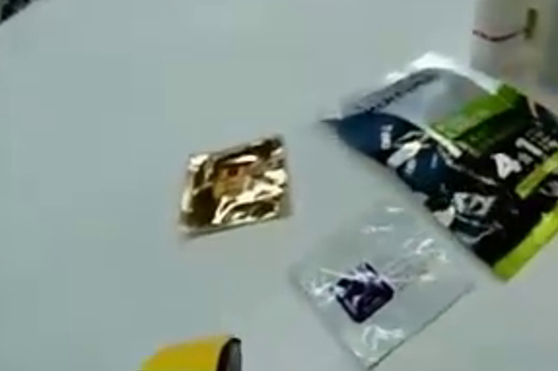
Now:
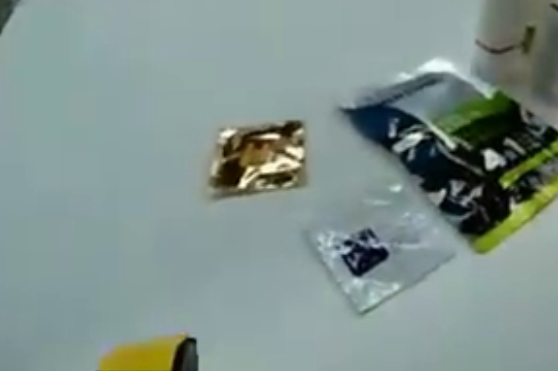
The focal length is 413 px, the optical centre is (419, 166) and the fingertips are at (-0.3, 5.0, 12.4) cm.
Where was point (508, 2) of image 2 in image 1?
out of view
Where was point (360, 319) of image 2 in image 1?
out of view
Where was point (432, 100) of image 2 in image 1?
[429, 101]
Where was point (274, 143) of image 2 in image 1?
[250, 167]
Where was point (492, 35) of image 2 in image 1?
[492, 22]
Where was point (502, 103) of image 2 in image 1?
[510, 99]
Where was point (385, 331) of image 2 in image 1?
out of view
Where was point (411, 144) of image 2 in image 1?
[409, 155]
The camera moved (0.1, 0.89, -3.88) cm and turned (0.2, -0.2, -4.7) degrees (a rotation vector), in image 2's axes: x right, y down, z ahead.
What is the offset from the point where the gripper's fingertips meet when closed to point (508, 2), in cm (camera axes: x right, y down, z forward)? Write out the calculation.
In image 1: out of view, so can't triangulate
Depth by eye ≈ 28.4 cm
Right of the camera ≈ 6.6 cm
Down from the camera ≈ -12.1 cm
Offset = (right, down, depth) - fingertips = (6.6, -12.1, 28.4) - (-0.3, 5.0, 12.4) = (6.9, -17.1, 16.0) cm
Between the fingers? no
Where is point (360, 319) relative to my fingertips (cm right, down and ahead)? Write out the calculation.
In image 1: out of view, so can't triangulate
Depth by eye ≈ 19.1 cm
Right of the camera ≈ -2.9 cm
Down from the camera ≈ 7.5 cm
Offset = (right, down, depth) - fingertips = (-2.9, 7.5, 19.1) - (-0.3, 5.0, 12.4) = (-2.6, 2.5, 6.7) cm
Between the fingers? no
